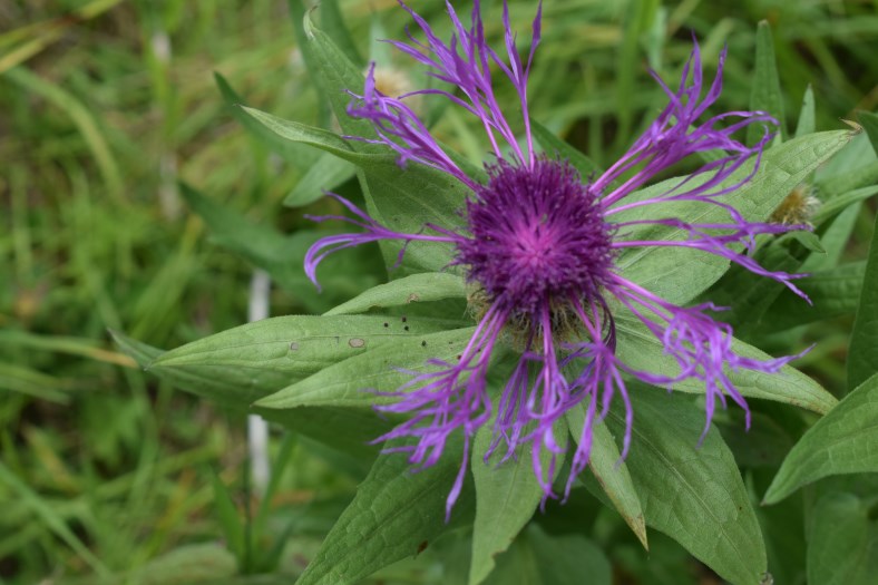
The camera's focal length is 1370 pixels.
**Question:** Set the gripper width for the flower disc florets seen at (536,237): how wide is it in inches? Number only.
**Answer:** 0.8

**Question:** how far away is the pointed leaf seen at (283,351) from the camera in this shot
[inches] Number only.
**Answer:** 7.4

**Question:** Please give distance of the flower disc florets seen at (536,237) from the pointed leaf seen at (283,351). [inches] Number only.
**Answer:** 1.5

